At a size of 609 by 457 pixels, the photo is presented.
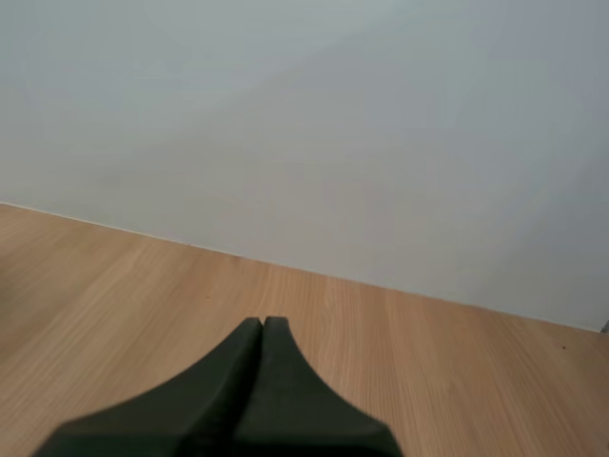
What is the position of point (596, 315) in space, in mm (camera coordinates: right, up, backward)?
(414, -119, -522)

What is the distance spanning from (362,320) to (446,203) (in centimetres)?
18.3

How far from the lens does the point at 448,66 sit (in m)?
0.398

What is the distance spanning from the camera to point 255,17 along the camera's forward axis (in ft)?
1.290

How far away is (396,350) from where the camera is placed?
418mm

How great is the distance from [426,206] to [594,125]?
201mm

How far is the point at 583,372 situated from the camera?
1.465 ft

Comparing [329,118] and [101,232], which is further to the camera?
[101,232]

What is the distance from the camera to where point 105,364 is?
0.329 metres

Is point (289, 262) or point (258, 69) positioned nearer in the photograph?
point (258, 69)

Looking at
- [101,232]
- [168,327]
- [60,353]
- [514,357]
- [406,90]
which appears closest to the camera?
[60,353]

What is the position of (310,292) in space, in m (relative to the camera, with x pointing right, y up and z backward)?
(0.005, -0.079, -0.485)

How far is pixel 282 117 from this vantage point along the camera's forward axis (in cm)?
43.9

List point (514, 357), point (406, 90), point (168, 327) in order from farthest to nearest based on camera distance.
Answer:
point (514, 357) → point (406, 90) → point (168, 327)

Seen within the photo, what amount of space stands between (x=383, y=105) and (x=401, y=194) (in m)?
0.113

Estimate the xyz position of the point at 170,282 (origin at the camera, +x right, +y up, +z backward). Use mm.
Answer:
(-166, -61, -448)

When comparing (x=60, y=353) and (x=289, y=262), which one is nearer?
(x=60, y=353)

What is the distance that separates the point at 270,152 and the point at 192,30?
15.8 centimetres

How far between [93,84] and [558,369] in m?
0.660

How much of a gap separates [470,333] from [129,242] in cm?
47.1

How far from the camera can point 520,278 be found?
1.659ft

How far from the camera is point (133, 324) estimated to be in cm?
37.8

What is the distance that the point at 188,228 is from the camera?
0.521 metres
